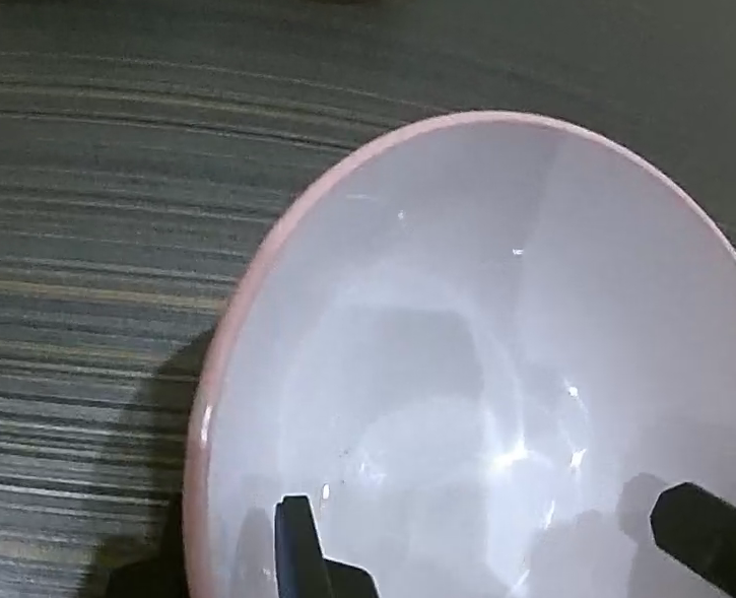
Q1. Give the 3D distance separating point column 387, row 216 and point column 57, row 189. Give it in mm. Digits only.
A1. 113

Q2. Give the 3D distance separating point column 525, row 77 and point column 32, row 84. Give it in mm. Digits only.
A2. 207

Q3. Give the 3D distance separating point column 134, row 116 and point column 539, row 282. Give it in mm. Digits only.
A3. 140

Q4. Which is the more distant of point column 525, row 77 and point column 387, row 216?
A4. point column 525, row 77

